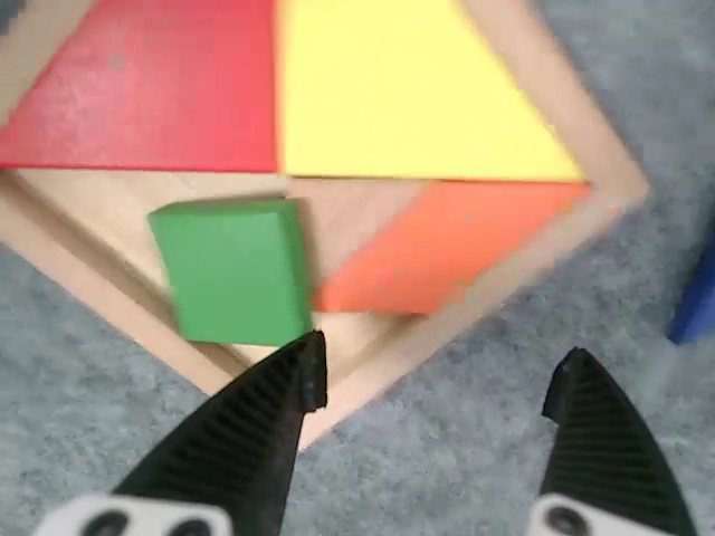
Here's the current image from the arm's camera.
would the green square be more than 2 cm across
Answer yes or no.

Yes.

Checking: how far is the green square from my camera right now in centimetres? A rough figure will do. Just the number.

13

